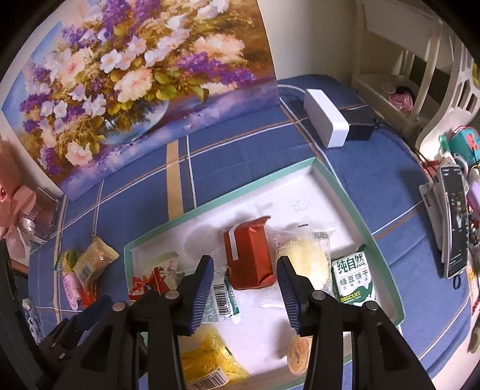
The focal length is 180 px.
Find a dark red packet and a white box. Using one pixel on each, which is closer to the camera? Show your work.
Dark red packet: pixel (250, 270), depth ≈ 17.5 cm
White box: pixel (329, 122), depth ≈ 22.4 cm
Depths: 17.5 < 22.4
Closer to the camera: dark red packet
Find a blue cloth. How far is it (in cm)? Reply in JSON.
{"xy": [232, 153], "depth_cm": 28.8}
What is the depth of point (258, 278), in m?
0.167
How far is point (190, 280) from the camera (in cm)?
9.0
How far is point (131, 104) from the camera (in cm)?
24.9
